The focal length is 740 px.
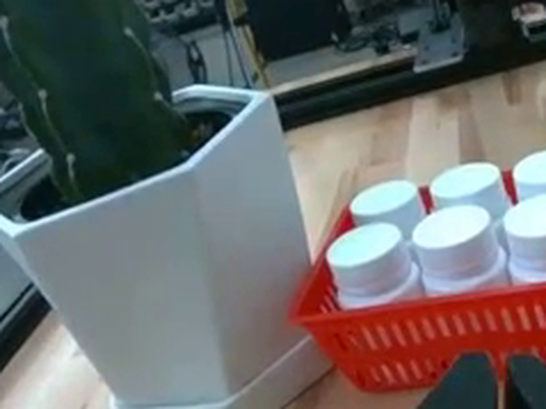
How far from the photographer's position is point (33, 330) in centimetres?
60.0

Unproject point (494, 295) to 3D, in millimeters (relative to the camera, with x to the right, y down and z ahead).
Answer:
(98, 40, 315)

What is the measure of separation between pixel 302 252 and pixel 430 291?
0.076 m

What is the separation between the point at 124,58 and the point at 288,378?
0.572 feet

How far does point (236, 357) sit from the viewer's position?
0.368 m

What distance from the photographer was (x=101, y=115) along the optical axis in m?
0.347

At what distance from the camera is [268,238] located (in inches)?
14.47

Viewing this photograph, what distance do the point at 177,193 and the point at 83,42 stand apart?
7.3cm

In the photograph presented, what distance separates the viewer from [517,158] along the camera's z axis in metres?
0.554

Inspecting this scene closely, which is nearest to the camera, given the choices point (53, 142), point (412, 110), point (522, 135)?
point (53, 142)

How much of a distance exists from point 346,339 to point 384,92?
1.527 ft

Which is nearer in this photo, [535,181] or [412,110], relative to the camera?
[535,181]

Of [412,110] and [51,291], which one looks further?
[412,110]

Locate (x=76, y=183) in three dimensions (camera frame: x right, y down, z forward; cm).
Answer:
(-8.5, -0.8, 35.8)

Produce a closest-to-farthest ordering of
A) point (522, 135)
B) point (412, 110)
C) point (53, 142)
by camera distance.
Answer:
point (53, 142)
point (522, 135)
point (412, 110)

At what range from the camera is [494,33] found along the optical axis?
2.365ft

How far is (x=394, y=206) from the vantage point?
390 mm

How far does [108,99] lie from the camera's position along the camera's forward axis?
0.345 metres

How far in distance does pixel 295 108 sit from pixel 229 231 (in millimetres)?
482

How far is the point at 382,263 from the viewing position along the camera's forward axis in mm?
351

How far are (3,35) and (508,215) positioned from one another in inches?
9.04

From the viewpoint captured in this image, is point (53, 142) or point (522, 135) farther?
point (522, 135)

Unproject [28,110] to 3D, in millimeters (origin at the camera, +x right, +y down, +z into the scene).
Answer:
(-102, -40, 352)
